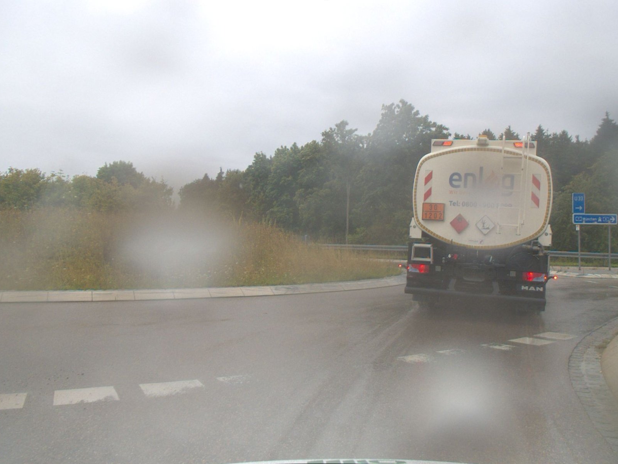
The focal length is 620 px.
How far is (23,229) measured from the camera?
1650 cm

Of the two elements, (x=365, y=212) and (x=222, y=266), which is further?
(x=222, y=266)

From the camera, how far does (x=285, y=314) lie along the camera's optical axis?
609 inches

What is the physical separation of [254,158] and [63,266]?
200 inches

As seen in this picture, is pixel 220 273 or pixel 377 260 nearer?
pixel 377 260

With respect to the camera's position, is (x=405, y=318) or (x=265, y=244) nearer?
(x=405, y=318)

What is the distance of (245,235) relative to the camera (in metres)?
15.6

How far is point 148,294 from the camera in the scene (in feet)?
49.4

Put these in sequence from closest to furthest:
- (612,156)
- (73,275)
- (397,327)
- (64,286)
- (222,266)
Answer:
1. (397,327)
2. (64,286)
3. (73,275)
4. (222,266)
5. (612,156)

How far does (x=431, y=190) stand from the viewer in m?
11.1

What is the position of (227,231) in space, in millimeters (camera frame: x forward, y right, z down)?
(15560, -2025, -18)

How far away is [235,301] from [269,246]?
154cm

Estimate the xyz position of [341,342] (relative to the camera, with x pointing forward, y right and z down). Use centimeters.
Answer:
(845, 44, 143)

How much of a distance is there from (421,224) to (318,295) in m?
5.01

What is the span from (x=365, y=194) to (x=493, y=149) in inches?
91.7

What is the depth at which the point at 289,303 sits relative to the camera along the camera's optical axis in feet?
50.9

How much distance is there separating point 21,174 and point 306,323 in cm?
1169

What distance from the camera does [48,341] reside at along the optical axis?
1423 centimetres

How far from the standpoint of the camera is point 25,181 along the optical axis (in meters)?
20.9

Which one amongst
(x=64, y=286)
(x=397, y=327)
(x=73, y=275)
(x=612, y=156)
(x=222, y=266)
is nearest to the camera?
(x=397, y=327)

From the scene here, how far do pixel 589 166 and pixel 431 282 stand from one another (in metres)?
3.17

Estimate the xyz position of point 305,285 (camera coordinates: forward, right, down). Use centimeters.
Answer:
(1540, -8, 127)

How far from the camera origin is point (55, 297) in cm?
1186
